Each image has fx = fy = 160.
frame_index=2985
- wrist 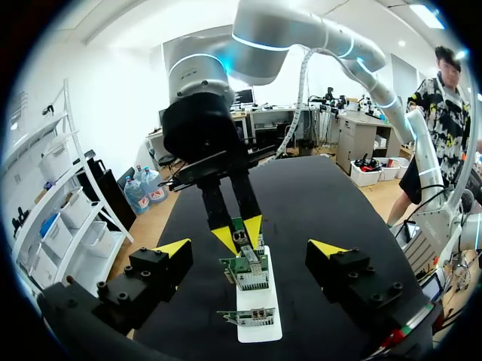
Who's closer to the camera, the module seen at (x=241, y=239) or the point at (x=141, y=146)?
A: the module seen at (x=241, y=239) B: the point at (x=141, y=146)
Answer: A
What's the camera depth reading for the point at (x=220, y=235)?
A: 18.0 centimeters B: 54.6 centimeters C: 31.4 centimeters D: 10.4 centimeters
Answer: A
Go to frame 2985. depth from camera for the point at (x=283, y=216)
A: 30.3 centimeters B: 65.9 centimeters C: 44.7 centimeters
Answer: C
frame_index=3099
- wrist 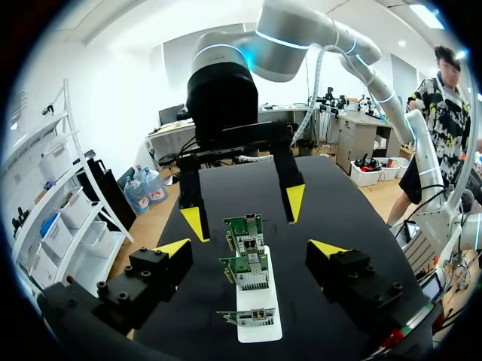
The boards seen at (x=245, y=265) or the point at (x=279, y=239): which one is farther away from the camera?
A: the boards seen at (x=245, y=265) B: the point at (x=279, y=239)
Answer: B
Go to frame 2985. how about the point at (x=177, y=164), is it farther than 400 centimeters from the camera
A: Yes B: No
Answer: B
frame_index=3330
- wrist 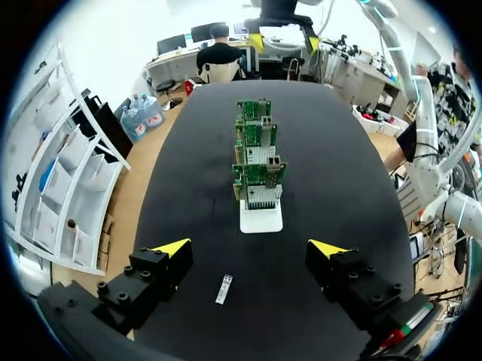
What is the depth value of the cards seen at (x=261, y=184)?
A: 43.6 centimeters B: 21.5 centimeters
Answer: B
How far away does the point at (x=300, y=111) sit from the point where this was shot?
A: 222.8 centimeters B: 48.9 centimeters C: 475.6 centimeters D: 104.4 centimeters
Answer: B
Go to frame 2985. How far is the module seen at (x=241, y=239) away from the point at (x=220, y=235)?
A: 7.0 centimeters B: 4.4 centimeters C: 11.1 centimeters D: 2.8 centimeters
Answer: D
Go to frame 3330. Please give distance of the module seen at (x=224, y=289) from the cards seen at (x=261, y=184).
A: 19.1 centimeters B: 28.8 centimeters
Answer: A
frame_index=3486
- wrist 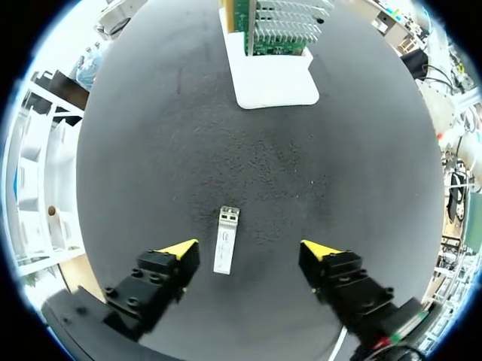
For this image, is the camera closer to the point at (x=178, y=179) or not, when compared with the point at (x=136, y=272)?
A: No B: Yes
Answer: A
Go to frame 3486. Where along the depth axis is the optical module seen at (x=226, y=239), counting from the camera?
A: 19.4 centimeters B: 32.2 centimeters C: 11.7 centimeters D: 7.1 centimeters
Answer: C
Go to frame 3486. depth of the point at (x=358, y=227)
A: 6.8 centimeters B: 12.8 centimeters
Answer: B
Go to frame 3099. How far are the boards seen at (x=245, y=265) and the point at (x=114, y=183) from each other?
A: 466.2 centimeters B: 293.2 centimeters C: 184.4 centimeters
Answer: C
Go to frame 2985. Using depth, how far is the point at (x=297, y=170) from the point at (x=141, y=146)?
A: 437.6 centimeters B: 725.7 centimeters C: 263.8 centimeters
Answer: C
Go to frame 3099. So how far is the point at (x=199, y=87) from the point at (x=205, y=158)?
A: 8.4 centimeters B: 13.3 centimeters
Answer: A
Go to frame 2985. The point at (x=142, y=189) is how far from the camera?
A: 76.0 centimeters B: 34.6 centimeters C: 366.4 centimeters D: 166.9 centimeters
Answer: D
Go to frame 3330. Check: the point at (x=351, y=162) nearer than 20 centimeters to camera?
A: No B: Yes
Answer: A
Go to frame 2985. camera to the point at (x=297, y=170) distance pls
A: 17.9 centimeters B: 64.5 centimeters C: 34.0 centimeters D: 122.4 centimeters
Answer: B
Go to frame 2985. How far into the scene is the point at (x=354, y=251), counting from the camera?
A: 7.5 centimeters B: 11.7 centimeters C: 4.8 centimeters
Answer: A
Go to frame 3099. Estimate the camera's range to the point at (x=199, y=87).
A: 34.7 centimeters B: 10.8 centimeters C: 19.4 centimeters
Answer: B
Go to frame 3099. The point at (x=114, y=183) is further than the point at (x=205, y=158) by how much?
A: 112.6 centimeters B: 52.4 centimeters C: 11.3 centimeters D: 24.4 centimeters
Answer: A
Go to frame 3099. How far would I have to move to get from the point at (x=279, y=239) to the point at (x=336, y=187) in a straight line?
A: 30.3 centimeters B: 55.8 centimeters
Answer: A
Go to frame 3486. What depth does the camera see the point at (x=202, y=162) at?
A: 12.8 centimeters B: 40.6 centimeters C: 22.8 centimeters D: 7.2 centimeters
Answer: A
